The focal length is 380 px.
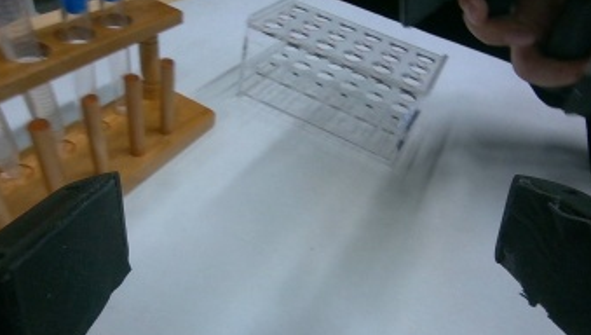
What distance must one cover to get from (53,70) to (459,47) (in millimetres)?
520

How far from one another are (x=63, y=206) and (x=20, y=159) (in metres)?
0.200

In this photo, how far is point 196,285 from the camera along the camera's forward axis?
20.7 centimetres

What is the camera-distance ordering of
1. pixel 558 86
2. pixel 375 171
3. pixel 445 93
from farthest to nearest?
1. pixel 445 93
2. pixel 375 171
3. pixel 558 86

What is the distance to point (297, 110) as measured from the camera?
1.147 feet

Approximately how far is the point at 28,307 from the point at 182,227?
7.11 inches

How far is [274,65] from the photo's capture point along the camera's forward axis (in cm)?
34.1

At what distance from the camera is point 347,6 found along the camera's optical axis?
0.584 m

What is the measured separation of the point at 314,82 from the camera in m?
0.346

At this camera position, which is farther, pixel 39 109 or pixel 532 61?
pixel 532 61

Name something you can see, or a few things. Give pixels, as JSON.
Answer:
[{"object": "clear plastic rack", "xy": [342, 72]}]

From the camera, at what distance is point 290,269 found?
22.8cm

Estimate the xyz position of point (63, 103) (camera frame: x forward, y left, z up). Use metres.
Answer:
(0.293, 0.187, 0.051)

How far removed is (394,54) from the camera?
0.317m

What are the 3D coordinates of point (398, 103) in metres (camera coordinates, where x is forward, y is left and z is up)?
(0.348, -0.092, 0.058)

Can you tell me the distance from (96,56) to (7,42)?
45 millimetres

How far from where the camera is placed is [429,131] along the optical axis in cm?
37.2

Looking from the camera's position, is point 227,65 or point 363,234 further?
point 227,65
